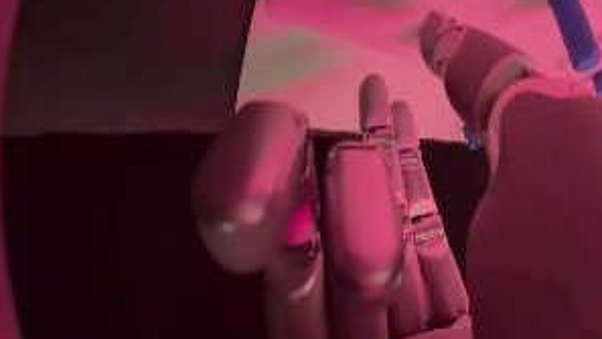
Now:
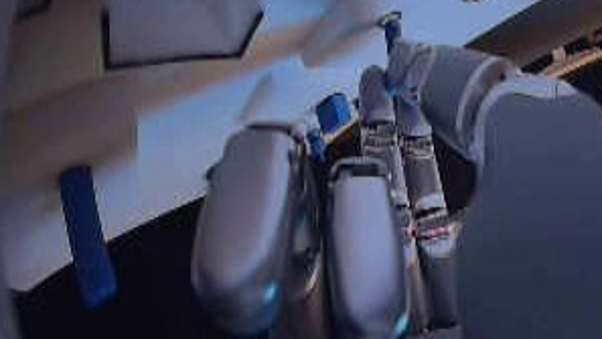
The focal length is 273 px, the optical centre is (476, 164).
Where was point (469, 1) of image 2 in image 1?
out of view
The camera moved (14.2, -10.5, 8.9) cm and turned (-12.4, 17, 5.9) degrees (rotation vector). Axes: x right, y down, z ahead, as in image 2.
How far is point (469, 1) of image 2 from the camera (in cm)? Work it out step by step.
Match in image 1: out of view, so can't triangulate
Depth ≈ 14.9 cm
